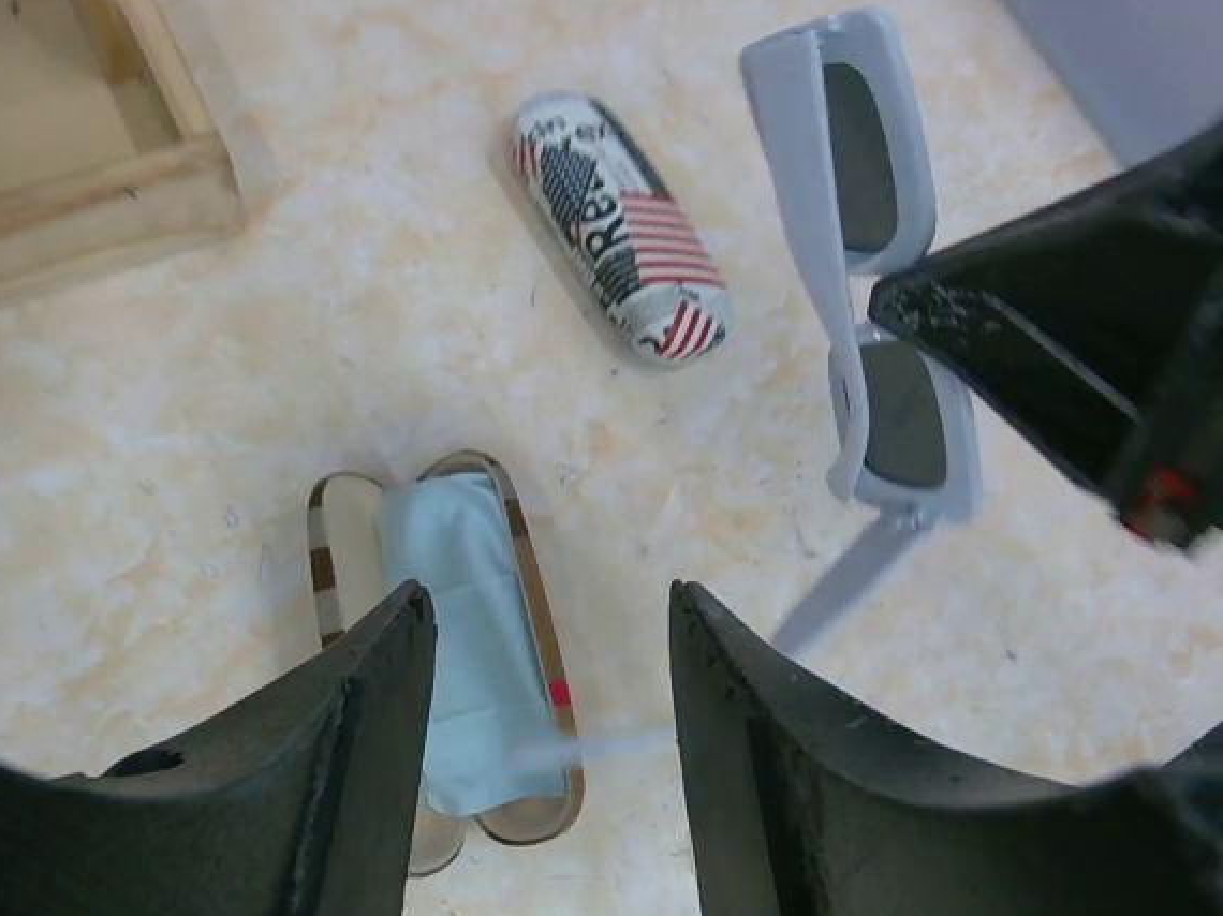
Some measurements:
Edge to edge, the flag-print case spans 5.9 cm.
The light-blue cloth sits 34.8 cm from the camera.
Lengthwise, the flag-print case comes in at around 15.7 cm.
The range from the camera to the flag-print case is 40.4 cm.
